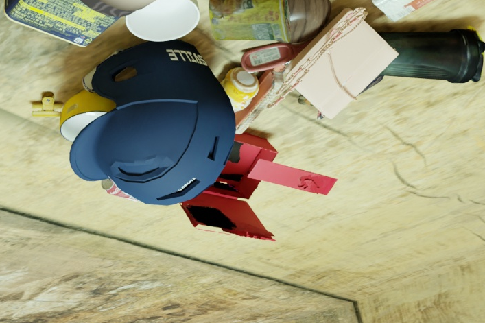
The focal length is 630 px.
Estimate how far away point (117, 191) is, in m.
1.336
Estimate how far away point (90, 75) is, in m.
1.000
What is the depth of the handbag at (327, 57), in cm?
95.8
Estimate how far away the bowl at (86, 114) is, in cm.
108.2
